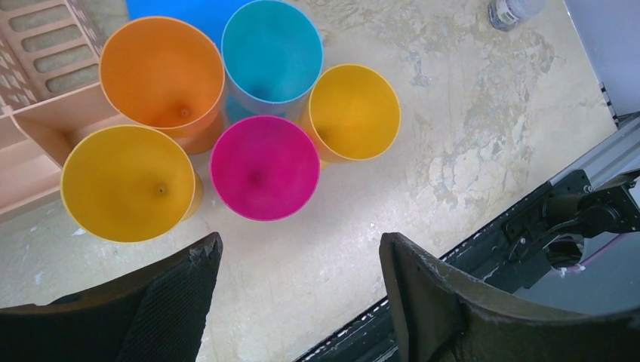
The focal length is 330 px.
In this photo, of pixel (452,299) and pixel (392,188), the one closer to the camera is pixel (452,299).
The estimated depth of pixel (158,115) from the camera is 31.1 cm.
Pixel (393,187) sits 46.4 cm from the camera.
Out of pixel (524,38) and pixel (432,288), closest to the camera is pixel (432,288).
From the viewpoint of this photo, pixel (183,45) is 25.6 cm away.
As the crow flies, pixel (393,187) to pixel (158,115) is 30.9 cm.
From pixel (183,45) to pixel (432,288) it is 25.8 cm.
The straight-line distance between pixel (524,38) and pixel (392,188) is 36.4 cm.
